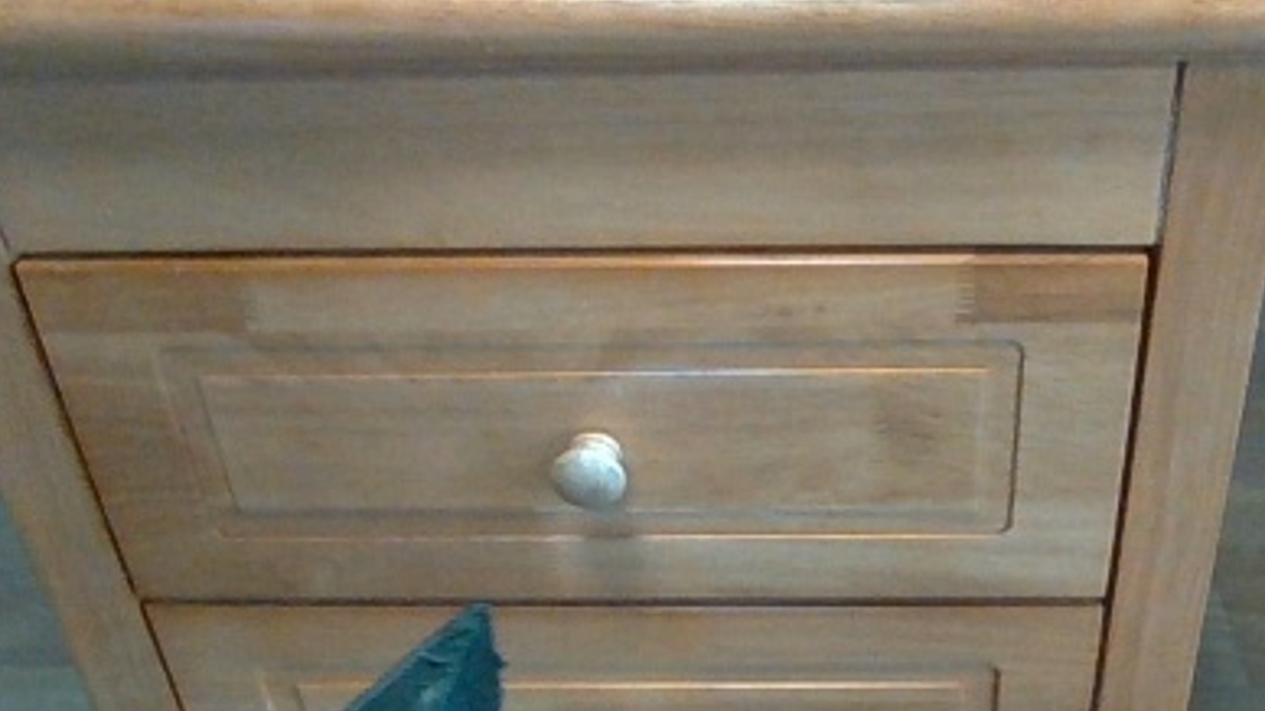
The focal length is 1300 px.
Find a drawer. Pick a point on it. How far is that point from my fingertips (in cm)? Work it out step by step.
Where the fingertips would meet: pixel (923, 640), depth ≈ 10.0 cm
Drawer: pixel (308, 428), depth ≈ 45.1 cm
Forward = object depth − fingertip depth = 45.1 − 10.0 = 35.1 cm
Right of the fingertips ≈ -18.7 cm
Down from the fingertips ≈ 0.5 cm
Straight-line distance = √(forward² + right² + down²) = √(35.1² + (-18.7)² + 0.5²) = 39.8 cm
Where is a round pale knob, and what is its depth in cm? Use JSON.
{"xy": [591, 477], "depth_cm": 43.8}
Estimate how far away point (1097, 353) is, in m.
0.432
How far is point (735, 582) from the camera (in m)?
0.487
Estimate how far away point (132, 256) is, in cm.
42.1
